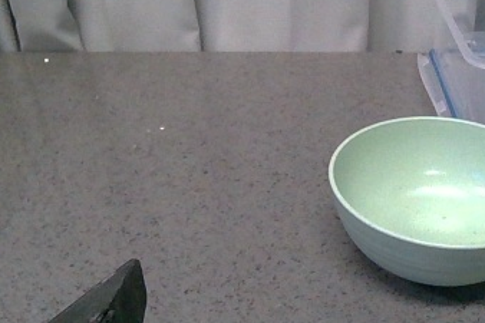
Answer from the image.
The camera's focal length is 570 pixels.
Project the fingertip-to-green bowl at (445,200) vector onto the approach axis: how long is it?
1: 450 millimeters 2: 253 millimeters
2
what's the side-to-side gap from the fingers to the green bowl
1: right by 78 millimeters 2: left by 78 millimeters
1
